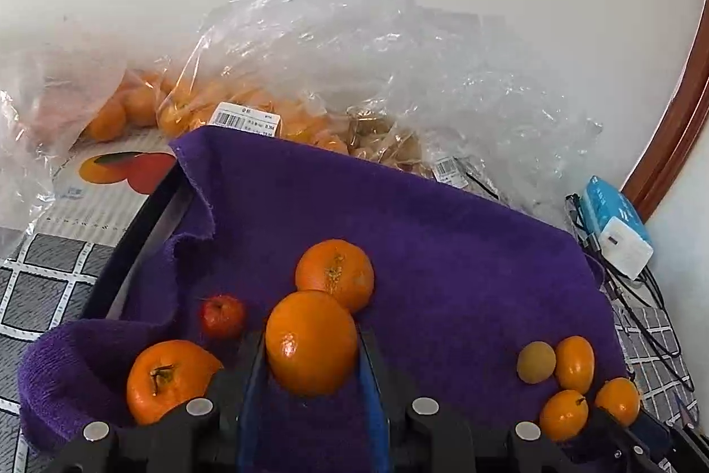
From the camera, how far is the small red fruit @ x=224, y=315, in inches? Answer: 5.9 in
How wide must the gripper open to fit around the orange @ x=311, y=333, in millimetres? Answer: 29 mm
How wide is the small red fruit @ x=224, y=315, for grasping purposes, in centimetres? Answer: 2.1 cm
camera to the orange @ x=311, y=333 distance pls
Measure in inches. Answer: 4.0 in
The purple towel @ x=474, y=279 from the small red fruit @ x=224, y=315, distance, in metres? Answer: 0.174 m
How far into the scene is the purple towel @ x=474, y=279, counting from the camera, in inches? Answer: 9.0 in
